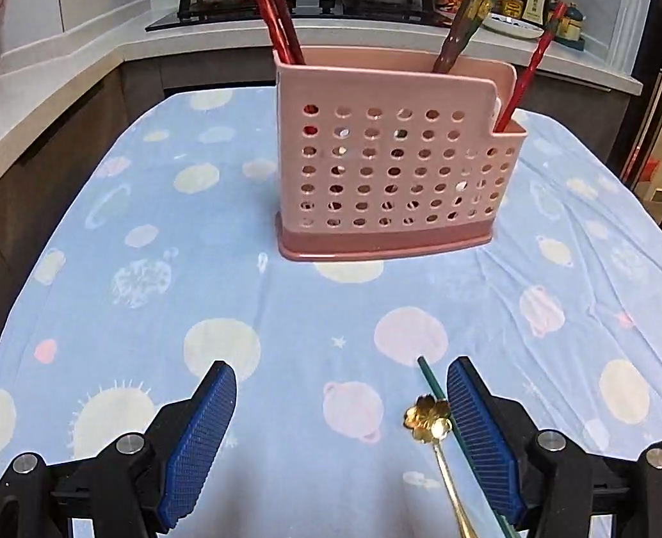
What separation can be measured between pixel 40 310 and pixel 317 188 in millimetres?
230

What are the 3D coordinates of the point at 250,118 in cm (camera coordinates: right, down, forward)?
(-10.2, -18.6, 46.0)

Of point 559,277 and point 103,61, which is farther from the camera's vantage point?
point 103,61

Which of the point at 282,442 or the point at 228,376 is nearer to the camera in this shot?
the point at 228,376

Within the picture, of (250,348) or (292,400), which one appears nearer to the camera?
(292,400)

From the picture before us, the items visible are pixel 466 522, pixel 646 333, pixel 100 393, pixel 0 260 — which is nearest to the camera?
pixel 466 522

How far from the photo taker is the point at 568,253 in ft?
1.04

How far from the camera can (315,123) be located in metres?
0.22

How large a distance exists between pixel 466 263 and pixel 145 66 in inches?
29.77

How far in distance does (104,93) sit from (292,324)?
2.197 ft

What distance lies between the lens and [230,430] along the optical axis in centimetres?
20.0

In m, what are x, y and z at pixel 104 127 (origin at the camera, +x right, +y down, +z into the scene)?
(-0.446, -0.273, 0.646)

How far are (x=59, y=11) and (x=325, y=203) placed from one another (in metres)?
0.81

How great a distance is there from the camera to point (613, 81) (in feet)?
2.47

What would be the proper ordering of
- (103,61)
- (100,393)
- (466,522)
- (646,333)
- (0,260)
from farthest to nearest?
(103,61) > (0,260) > (646,333) > (100,393) > (466,522)

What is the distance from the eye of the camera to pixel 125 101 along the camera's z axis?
0.72 metres

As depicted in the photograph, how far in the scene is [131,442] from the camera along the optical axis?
2.94 inches

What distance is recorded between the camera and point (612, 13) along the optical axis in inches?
29.99

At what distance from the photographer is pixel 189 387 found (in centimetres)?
21.6

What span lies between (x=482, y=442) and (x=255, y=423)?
0.15 meters

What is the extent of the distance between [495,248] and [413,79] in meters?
0.17

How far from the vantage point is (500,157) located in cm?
26.4

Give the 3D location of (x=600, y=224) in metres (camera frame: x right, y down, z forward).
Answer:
(0.295, -0.047, 0.357)
